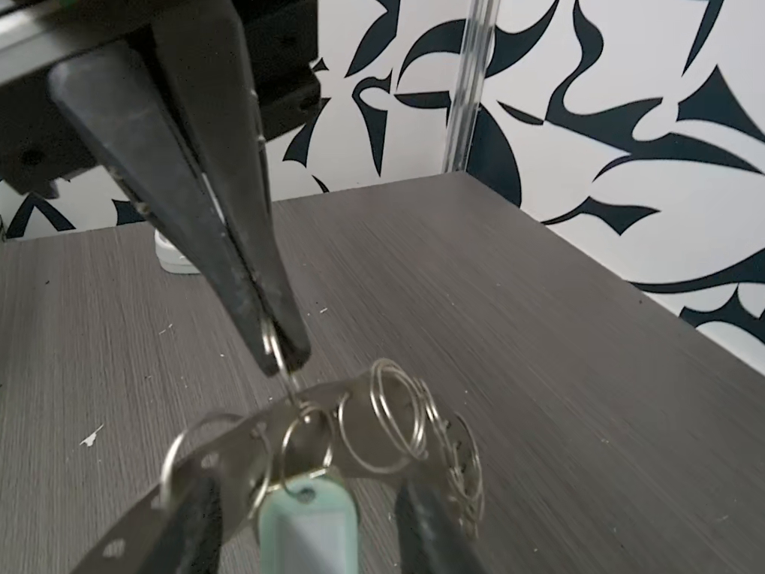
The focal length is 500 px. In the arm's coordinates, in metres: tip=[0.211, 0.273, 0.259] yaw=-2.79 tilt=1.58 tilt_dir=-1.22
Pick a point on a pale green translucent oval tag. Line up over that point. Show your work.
Pale green translucent oval tag: at (307, 515)
Going straight down, the gripper lands at: (303, 533)
Offset right in the image ≈ 0.001 m
Offset up in the image ≈ 0.003 m
Image right, in the arm's axes = (cos(yaw), sin(yaw)) = (cos(-2.79), sin(-2.79)) = (-0.939, -0.344)
Image up, in the arm's axes = (-sin(yaw), cos(yaw)) = (0.344, -0.939)
Move = offset right * image right + offset up * image up = 0.001 * (-0.939, -0.344) + 0.003 * (0.344, -0.939) = (0.000, -0.003) m
Goal = tip + move = (0.211, 0.273) + (0.000, -0.003) = (0.211, 0.270) m
Length of the move = sqrt(0.000^2 + (-0.003)^2) = 0.003 m
Already lined up (within 0.02 m)? 0.003 < 0.02, so yes
